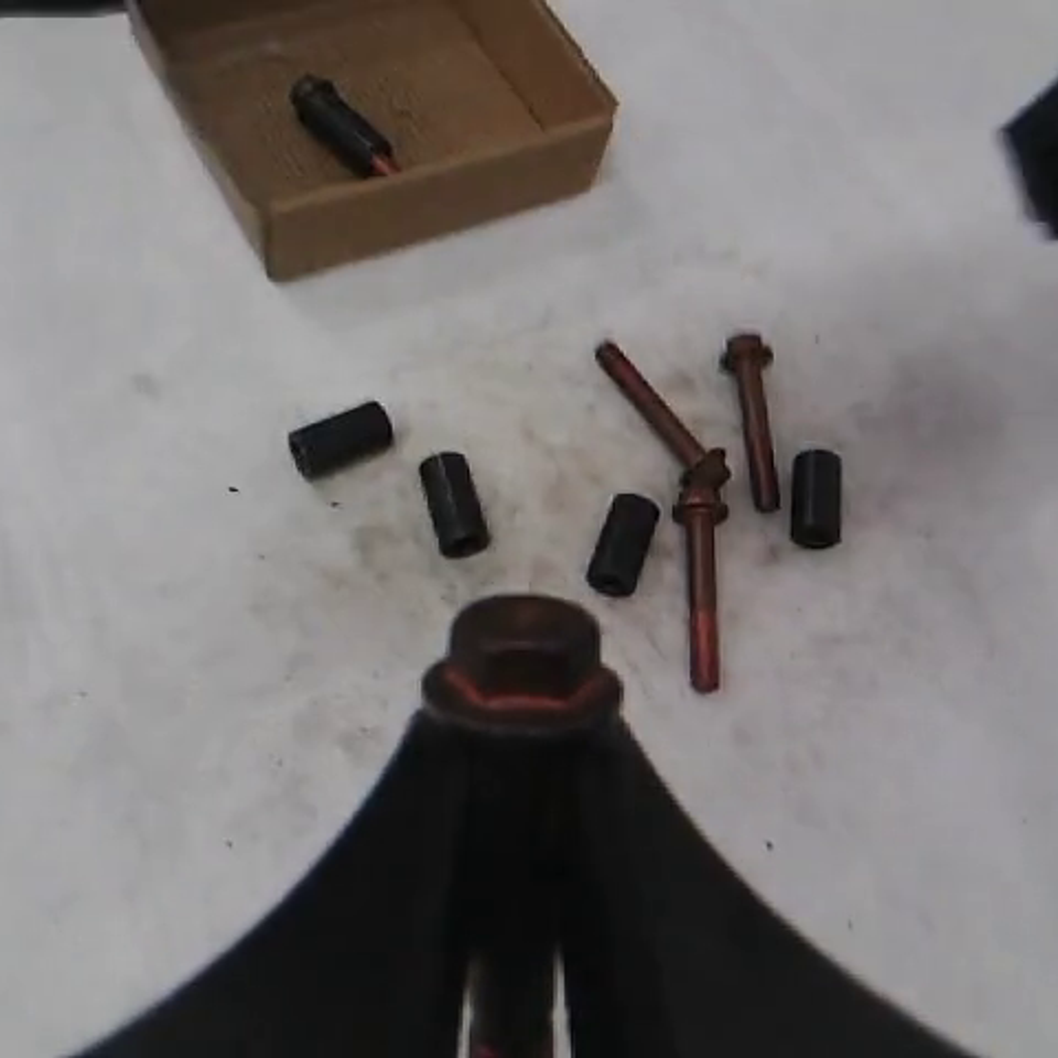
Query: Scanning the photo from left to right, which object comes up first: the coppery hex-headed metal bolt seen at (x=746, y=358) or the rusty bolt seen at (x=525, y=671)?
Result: the rusty bolt
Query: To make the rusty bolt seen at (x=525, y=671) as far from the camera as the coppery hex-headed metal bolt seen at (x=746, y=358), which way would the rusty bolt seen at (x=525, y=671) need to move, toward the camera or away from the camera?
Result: away from the camera
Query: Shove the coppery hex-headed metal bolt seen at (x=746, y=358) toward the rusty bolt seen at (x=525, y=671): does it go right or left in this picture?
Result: left
